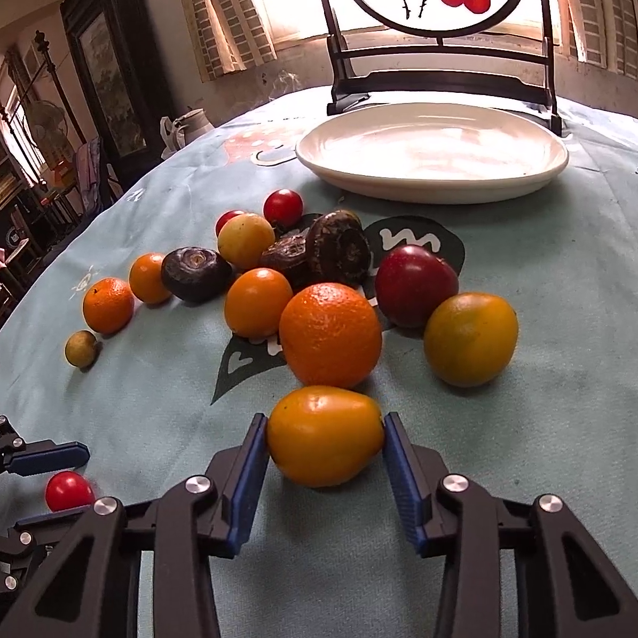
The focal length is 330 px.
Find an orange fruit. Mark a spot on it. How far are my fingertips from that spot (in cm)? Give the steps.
Where the fingertips would meet: pixel (331, 429), depth ≈ 12.9 cm
Orange fruit: pixel (331, 336), depth ≈ 12.2 cm
Forward = object depth - fingertip depth = 12.2 - 12.9 = -0.7 cm
Right of the fingertips ≈ 0.0 cm
Down from the fingertips ≈ -3.7 cm
Straight-line distance = sqrt(forward^2 + right^2 + down^2) = sqrt((-0.7)^2 + 0.0^2 + (-3.7)^2) = 3.8 cm
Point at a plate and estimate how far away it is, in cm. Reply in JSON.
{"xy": [408, 152], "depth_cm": 28.0}
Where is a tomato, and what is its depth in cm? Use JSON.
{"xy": [283, 205], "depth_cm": 23.0}
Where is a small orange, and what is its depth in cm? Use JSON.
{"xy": [108, 302], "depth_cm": 19.9}
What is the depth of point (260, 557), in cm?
10.5
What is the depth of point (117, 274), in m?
0.27
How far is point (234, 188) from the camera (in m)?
0.31
